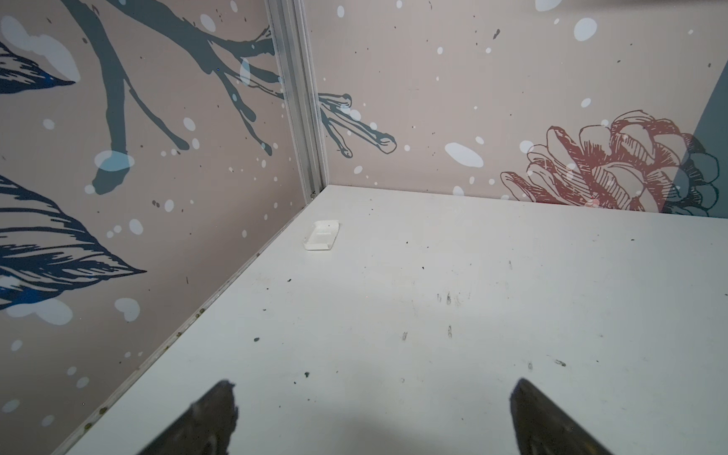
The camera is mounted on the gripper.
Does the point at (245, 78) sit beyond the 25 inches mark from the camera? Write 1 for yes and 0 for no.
0
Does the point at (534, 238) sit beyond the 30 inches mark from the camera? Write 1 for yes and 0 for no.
0
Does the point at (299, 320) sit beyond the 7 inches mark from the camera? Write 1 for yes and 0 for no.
1
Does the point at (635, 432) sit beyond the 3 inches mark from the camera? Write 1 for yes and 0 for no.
1
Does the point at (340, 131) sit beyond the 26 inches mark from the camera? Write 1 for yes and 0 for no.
0
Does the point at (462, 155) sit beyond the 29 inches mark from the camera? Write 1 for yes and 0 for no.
0
